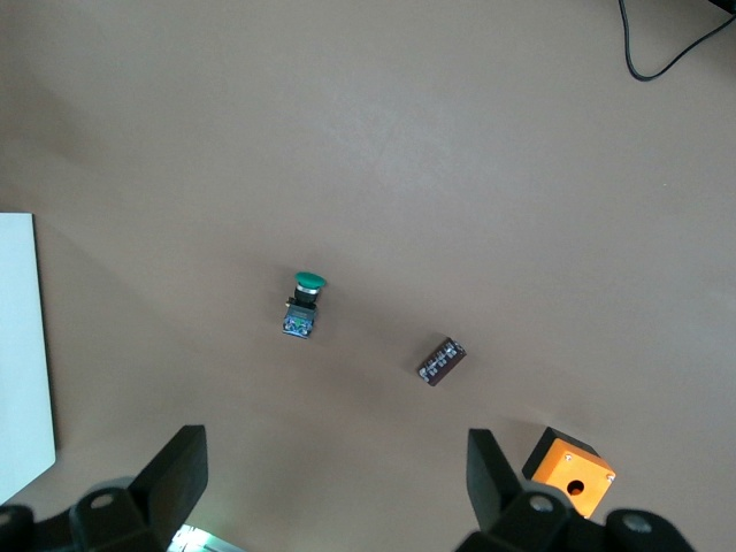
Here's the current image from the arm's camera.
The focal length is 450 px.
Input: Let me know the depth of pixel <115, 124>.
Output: Somewhere near 558 mm.
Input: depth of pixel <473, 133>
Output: Roughly 543 mm.
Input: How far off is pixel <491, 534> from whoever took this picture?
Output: Estimated at 92 mm.
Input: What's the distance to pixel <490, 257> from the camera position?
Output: 566 mm or so.
